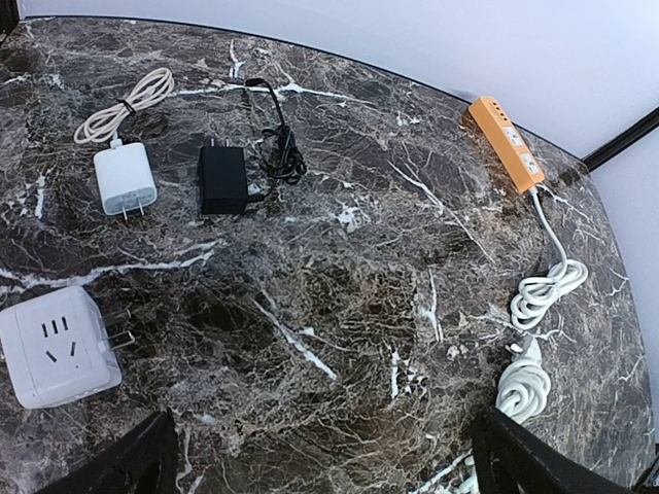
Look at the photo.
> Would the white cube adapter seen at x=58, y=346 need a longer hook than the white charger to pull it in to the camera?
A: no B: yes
A
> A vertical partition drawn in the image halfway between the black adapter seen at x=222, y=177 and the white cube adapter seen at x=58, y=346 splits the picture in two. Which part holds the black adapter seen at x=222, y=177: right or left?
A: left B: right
B
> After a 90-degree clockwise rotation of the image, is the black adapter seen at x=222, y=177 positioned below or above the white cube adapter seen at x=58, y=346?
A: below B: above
A
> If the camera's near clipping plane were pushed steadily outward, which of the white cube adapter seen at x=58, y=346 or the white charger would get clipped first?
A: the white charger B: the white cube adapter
B
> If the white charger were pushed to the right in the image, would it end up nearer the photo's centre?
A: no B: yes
B
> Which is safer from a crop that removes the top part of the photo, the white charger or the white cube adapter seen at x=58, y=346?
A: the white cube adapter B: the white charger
A
